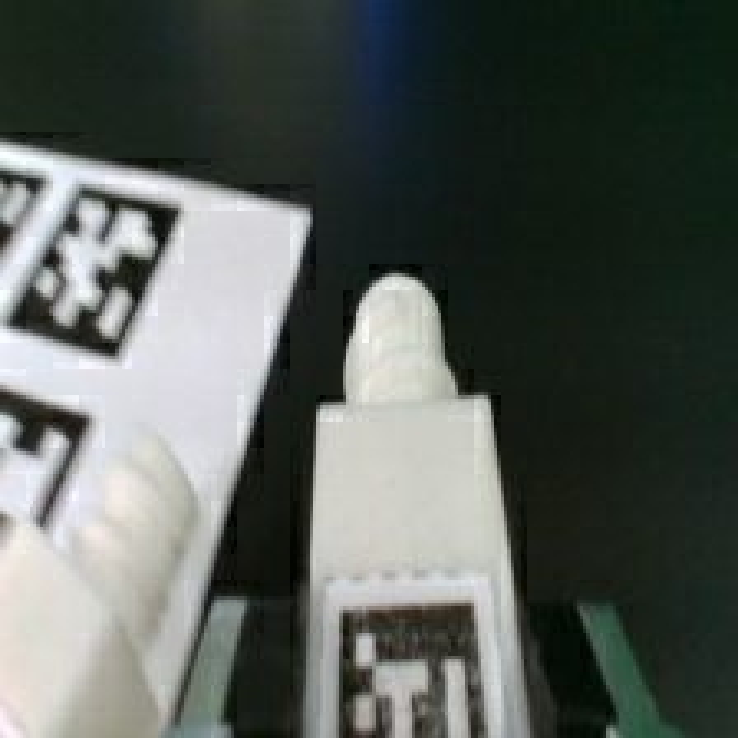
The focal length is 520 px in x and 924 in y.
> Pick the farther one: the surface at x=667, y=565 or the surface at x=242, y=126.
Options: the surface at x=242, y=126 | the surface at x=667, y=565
the surface at x=242, y=126
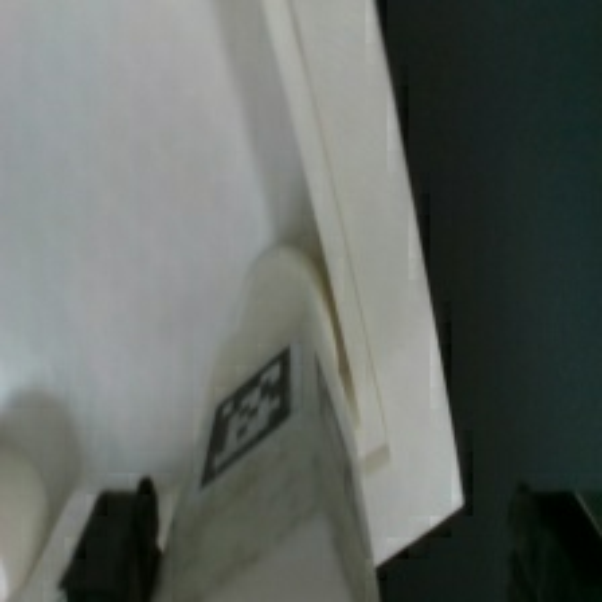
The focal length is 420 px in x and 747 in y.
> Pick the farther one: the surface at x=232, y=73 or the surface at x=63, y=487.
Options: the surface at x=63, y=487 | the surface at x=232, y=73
the surface at x=63, y=487
